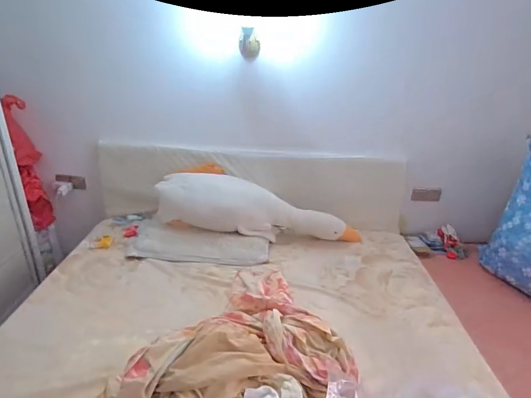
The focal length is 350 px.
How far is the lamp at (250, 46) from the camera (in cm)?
177.8
